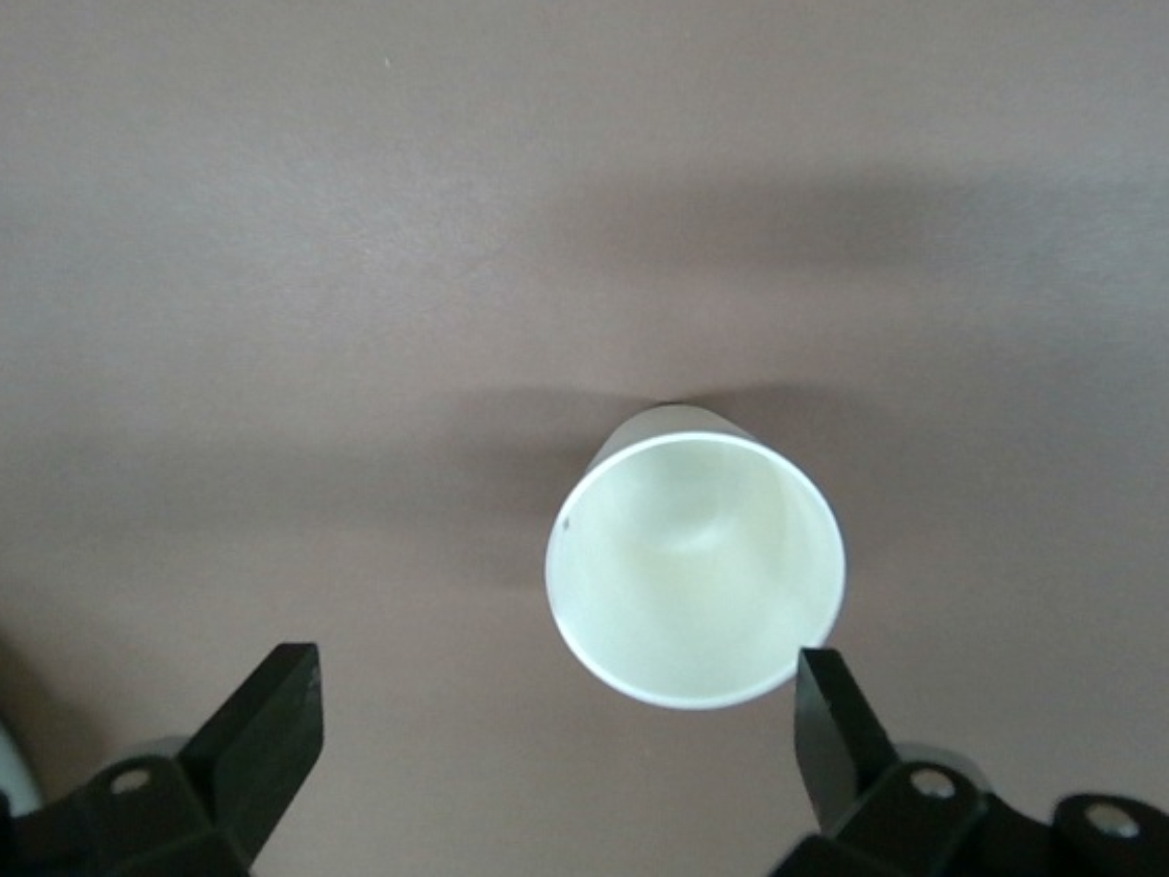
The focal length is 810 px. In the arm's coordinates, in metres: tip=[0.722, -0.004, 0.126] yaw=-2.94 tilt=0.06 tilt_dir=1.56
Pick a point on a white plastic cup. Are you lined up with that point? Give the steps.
White plastic cup: pixel (697, 569)
Going straight down, the gripper lands at: (573, 584)
Gap right in the picture: about 0.040 m
Gap up in the picture: about -0.023 m
Picture right, in the arm's axes = (cos(yaw), sin(yaw)) = (cos(-2.94), sin(-2.94)) = (-0.980, -0.200)
Picture up, in the arm's axes = (-sin(yaw), cos(yaw)) = (0.200, -0.980)
Move = gap right * picture right + gap up * picture up = 0.040 * (-0.980, -0.200) + (-0.023) * (0.200, -0.980) = (-0.044, 0.015) m
Goal = tip + move = (0.722, -0.004) + (-0.044, 0.015) = (0.678, 0.011) m
Distance to move = sqrt((-0.044)^2 + 0.015^2) = 0.046 m
Lined up (within 0.02 m)? 0.046 >= 0.02, so no
